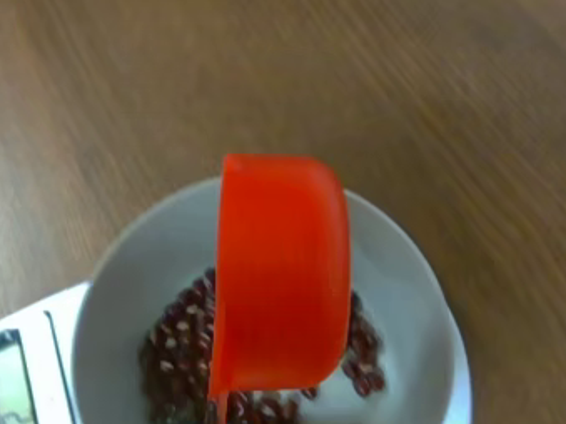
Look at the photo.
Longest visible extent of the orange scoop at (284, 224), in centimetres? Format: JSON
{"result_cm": 4.7}
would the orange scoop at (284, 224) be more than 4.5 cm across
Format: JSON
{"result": false}
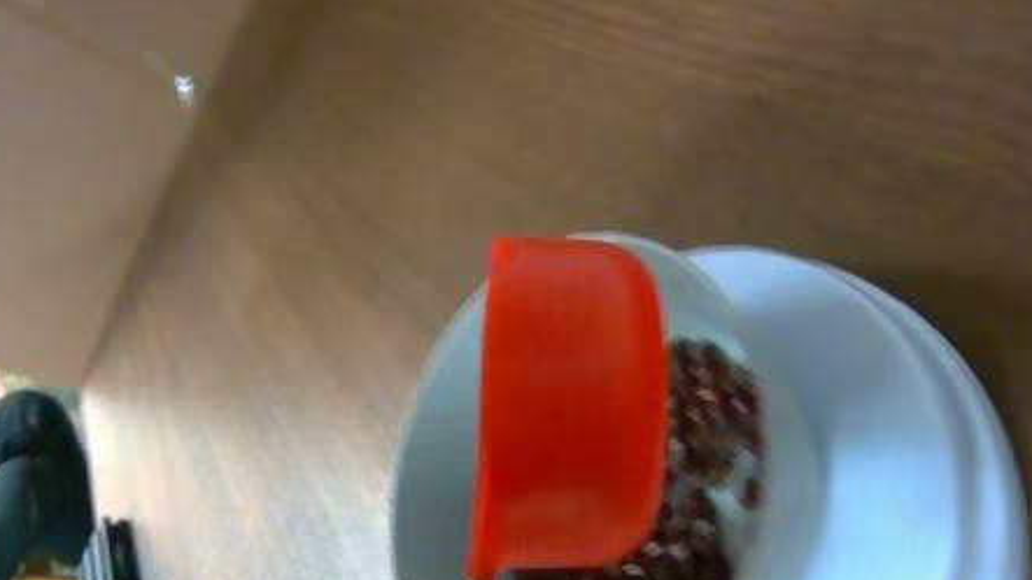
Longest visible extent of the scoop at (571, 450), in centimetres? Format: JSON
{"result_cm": 4.7}
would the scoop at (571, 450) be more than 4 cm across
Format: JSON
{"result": false}
